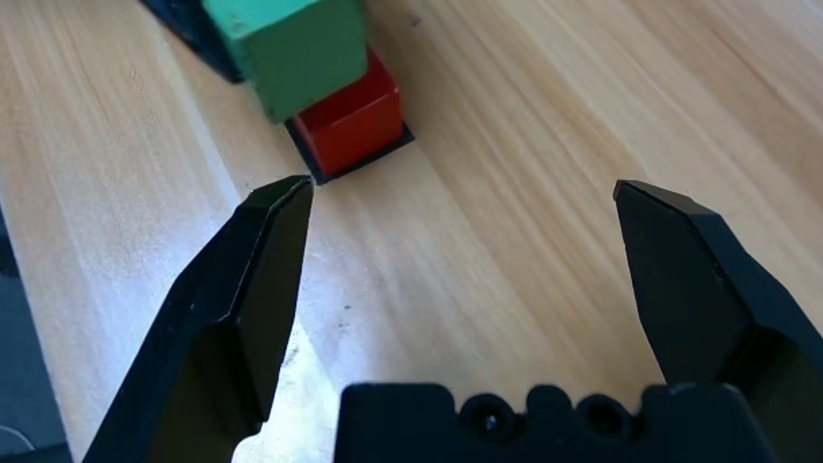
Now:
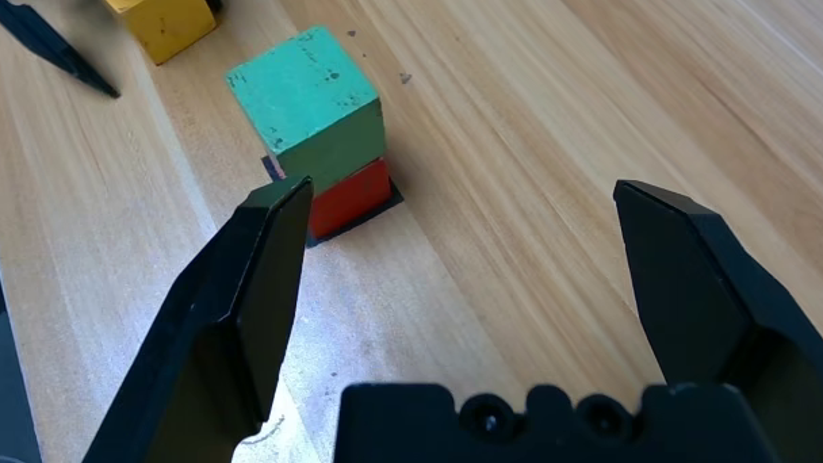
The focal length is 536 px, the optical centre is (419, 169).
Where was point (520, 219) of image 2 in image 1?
[531, 159]
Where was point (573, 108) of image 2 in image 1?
[583, 52]
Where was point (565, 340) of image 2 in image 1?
[576, 274]
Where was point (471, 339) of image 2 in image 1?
[484, 273]
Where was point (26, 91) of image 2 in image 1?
[23, 28]
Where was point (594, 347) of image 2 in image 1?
[606, 281]
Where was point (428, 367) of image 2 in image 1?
[441, 300]
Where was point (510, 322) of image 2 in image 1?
[523, 257]
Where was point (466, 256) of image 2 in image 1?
[478, 194]
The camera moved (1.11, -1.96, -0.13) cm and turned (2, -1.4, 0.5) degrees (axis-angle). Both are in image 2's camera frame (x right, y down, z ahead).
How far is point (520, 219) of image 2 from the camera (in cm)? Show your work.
Match in image 1: (531, 159)
Lens distortion: small
Without the rotation = (531, 159) rotated by (-2, 1.4, -0.5) degrees = (545, 177)
Shift in y = 177 - 219 = -42 px
Pixels from centre = 177 - 169 = 8 px
Depth = (focal length * move down - pixels from centre * move ahead) / shift = (536 * (-1.96) - 8 * (-0.13)) / (-42) = (-1050.56 - (-1.04)) / (-42) = -1049.52 / (-42) = 25.0 cm
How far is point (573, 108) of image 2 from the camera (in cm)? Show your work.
Match in image 1: (583, 52)
Lens distortion: small
Without the rotation = (583, 52) rotated by (-2, 1.4, -0.5) degrees = (595, 69)
Shift in y = 69 - 108 = -39 px
Pixels from centre = 69 - 169 = -100 px
Depth = (focal length * move down - pixels from centre * move ahead) / shift = (536 * (-1.96) - (-100) * (-0.13)) / (-39) = (-1050.56 - 13) / (-39) = -1063.56 / (-39) = 27.3 cm
